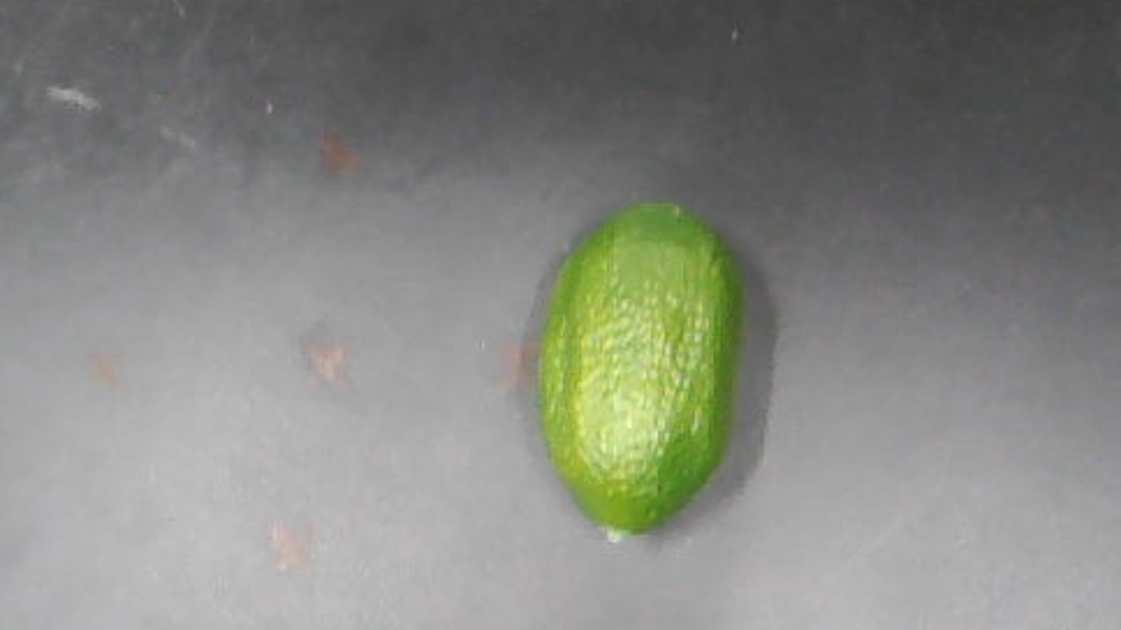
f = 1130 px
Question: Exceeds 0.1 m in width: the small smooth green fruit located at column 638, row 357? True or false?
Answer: false

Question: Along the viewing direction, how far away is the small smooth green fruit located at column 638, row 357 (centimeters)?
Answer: Close to 26.5 cm.

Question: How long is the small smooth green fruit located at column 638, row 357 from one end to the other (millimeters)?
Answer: It's about 81 mm long.

